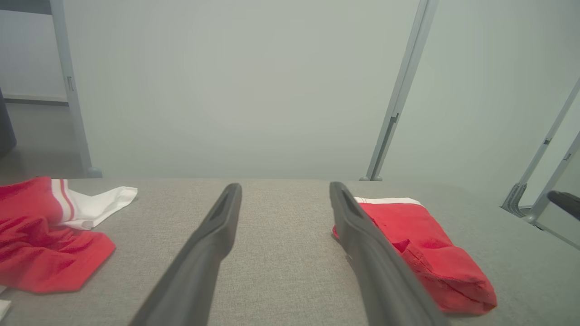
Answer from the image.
Along the viewing direction, how far away is the surface at <49, 224>? (in centimetres)
22.2
Depth estimate for the surface at <262, 11>, please. (in centimetres)
57.1
Tell me the depth offset from the surface at <429, 190> to the surface at <87, 156>. (in centimetres)
9.2
Depth estimate for the surface at <531, 74>, please. (in centimetres)
81.5
